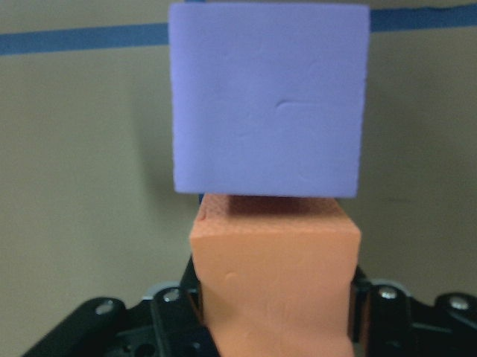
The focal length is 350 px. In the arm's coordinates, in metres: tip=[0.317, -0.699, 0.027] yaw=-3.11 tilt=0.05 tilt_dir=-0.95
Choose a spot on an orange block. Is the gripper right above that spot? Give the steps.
Orange block: at (276, 275)
Going straight down, the gripper lands at: (269, 261)
Offset right in the picture ≈ 0.001 m
Offset up in the picture ≈ 0.011 m, after correcting for the viewing angle (in raw pixels, the point is below the landing spot)
Picture right, in the arm's axes = (cos(yaw), sin(yaw)) = (cos(-3.11), sin(-3.11)) = (-1.000, -0.032)
Picture up, in the arm's axes = (-sin(yaw), cos(yaw)) = (0.032, -1.000)
Move = offset right × picture right + offset up × picture up = 0.001 × (-1.000, -0.032) + 0.011 × (0.032, -1.000) = (-0.001, -0.011) m
Target = tip + move = (0.317, -0.699) + (-0.001, -0.011) = (0.316, -0.710) m
Length of the move = √((-0.001)² + (-0.011)²) = 0.011 m
Lined up (within 0.02 m)? 0.011 < 0.02, so yes
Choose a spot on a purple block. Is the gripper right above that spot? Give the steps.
Purple block: at (268, 97)
Going straight down, the gripper lands at: (269, 261)
Offset right in the picture ≈ -0.001 m
Offset up in the picture ≈ 0.071 m
Picture right, in the arm's axes = (cos(yaw), sin(yaw)) = (cos(-3.11), sin(-3.11)) = (-1.000, -0.032)
Picture up, in the arm's axes = (-sin(yaw), cos(yaw)) = (0.032, -1.000)
Move = offset right × picture right + offset up × picture up = -0.001 × (-1.000, -0.032) + 0.071 × (0.032, -1.000) = (0.003, -0.071) m
Target = tip + move = (0.317, -0.699) + (0.003, -0.071) = (0.320, -0.770) m
Length of the move = √(0.003² + (-0.071)²) = 0.071 m
Lined up (within 0.02 m)? 0.071 ≥ 0.02, so no
